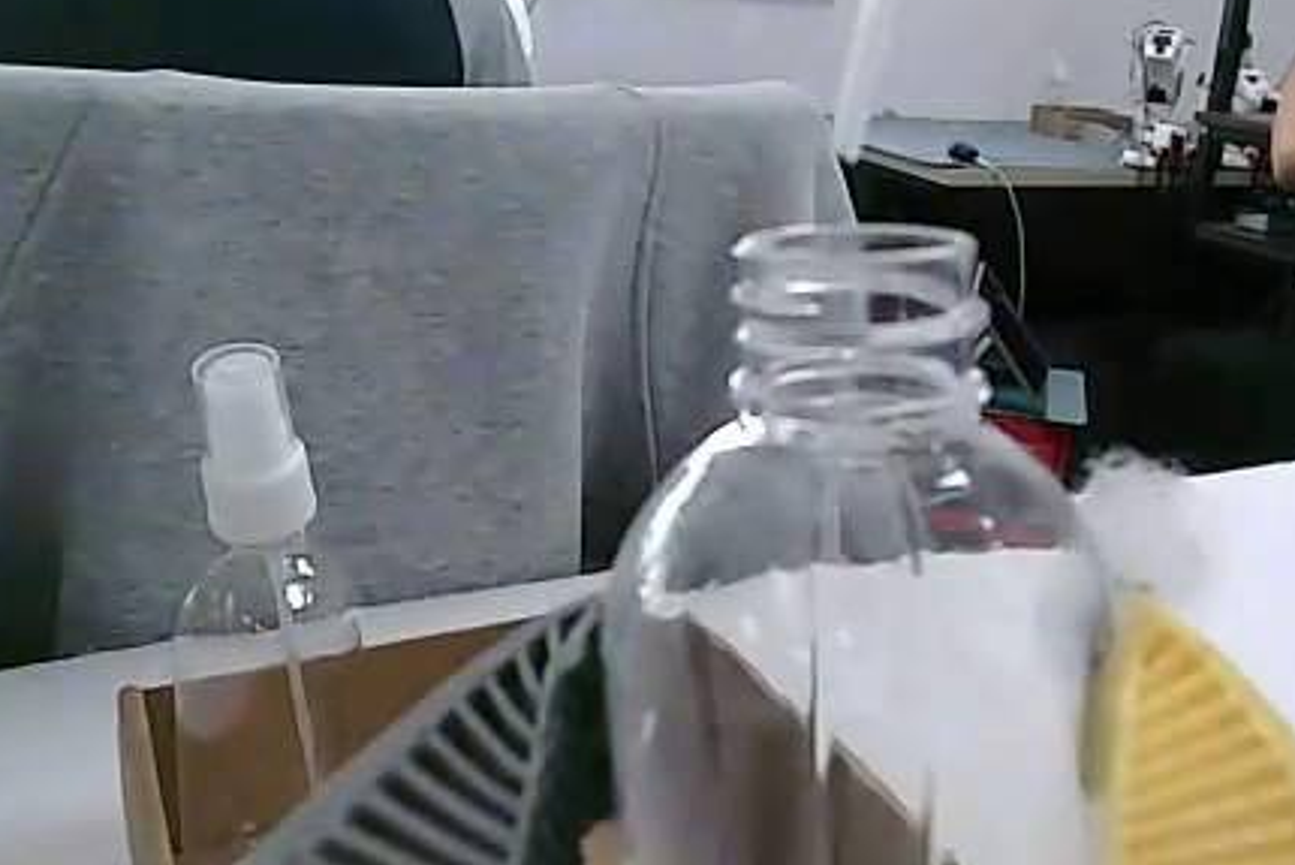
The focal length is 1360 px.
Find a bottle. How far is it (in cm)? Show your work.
Pixel: (862, 595)
Endpoints: (606, 643), (1106, 643)
Span in the image = 1106 − 606 = 500 px
Physical span ≈ 4.2 cm
Distance = focal length × physical span ÷ span in the image = 1360 × 4.2 ÷ 500 = 11.4 cm
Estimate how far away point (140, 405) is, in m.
0.449
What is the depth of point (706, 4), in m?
2.495
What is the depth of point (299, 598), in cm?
32.3
